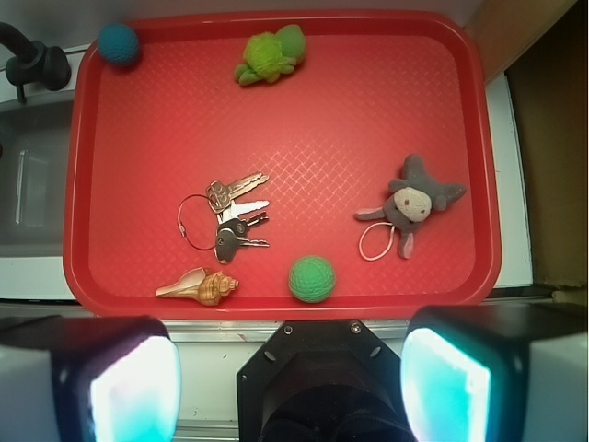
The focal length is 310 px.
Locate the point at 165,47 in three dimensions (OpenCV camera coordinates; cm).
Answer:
(-12.1, -18.8, 31.0)

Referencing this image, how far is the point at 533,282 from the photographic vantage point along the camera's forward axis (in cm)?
28.1

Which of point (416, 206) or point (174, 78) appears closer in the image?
point (416, 206)

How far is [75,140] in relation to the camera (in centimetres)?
29.1

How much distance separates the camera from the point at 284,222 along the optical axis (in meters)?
0.29

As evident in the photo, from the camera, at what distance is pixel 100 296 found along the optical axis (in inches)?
11.17

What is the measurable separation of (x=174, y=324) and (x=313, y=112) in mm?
246

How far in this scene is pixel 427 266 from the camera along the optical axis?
28.2 centimetres

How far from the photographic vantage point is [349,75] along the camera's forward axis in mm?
300

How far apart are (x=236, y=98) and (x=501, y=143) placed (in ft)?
0.89

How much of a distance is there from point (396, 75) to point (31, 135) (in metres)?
0.40

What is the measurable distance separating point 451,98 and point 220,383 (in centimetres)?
36.2

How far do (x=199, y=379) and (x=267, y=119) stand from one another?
26.0 centimetres

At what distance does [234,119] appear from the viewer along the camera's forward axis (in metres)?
0.30

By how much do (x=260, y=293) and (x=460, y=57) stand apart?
30.9 cm

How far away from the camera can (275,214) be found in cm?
29.1

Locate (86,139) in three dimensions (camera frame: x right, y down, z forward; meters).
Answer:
(-0.196, -0.087, 0.296)

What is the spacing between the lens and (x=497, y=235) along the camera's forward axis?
26.7 centimetres

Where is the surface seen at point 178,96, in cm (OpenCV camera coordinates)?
(-10.3, -13.1, 30.3)

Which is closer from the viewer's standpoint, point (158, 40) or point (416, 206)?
point (416, 206)
